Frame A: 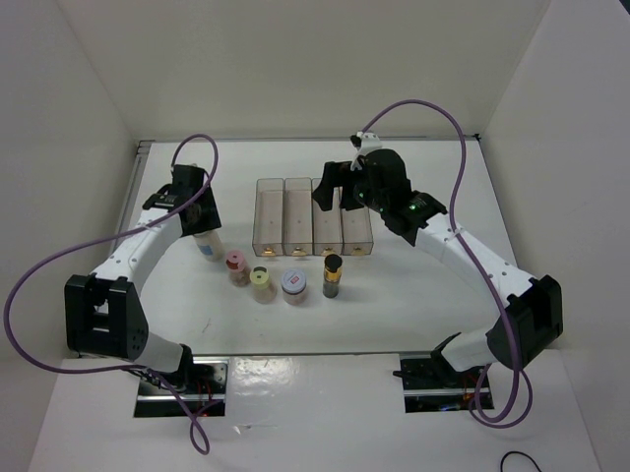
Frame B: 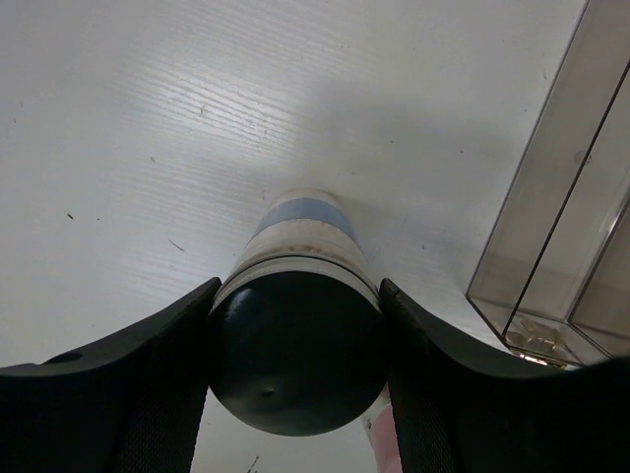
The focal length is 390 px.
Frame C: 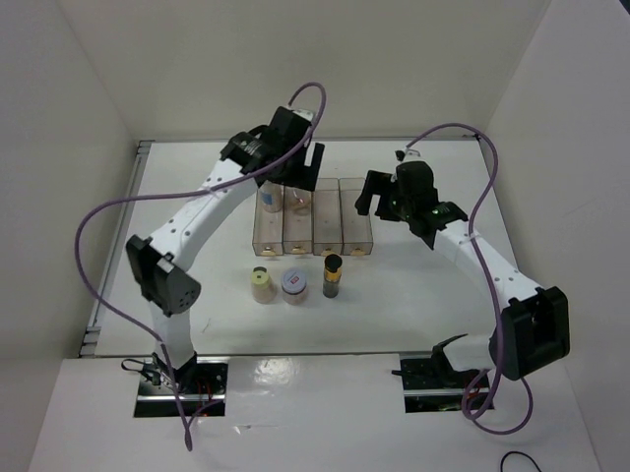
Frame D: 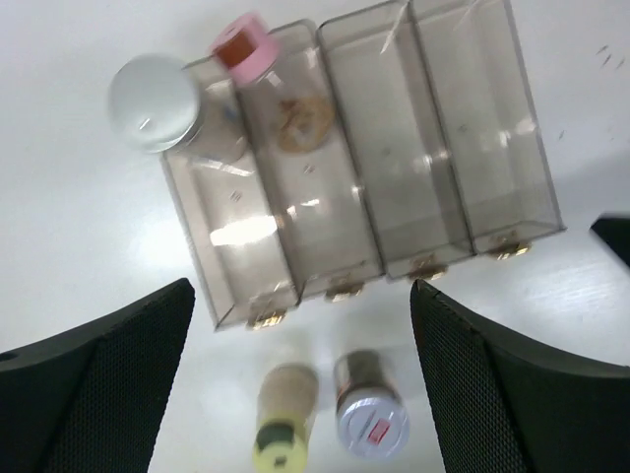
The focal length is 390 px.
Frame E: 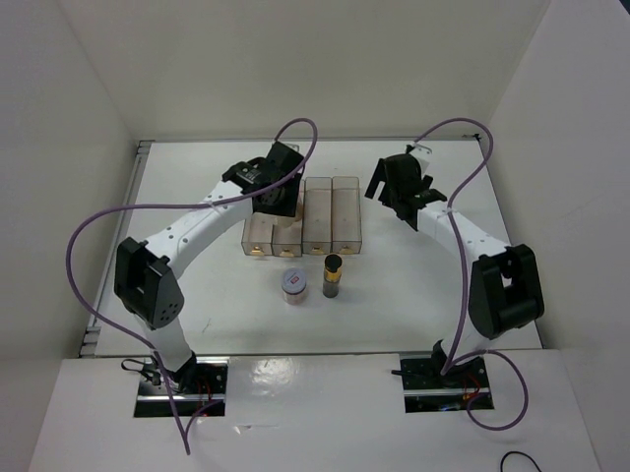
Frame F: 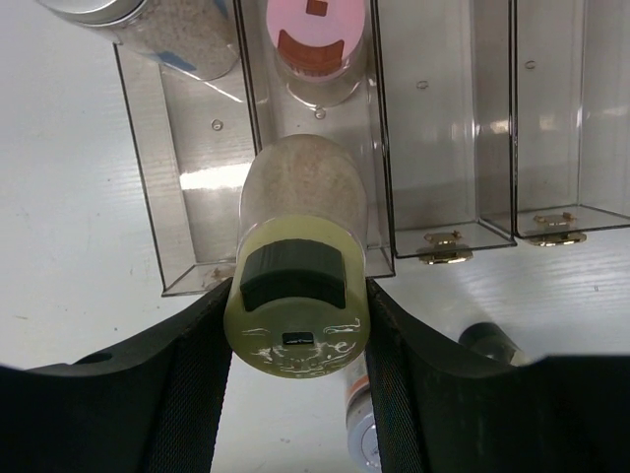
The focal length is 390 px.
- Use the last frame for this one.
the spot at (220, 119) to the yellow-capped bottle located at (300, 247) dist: 0.22 metres
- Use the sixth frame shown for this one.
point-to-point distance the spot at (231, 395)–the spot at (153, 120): 0.25 metres
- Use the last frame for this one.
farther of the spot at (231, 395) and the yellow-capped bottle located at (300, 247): The spot at (231, 395)
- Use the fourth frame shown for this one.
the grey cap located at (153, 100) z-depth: 0.24 metres
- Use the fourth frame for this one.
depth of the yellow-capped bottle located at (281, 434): 0.32 metres
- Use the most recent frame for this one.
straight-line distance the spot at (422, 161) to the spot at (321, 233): 0.20 metres
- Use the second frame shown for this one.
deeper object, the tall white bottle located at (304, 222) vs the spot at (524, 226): The spot at (524, 226)
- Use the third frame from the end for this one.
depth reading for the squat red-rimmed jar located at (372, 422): 0.32 metres
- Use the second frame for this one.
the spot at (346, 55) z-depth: 0.23 metres
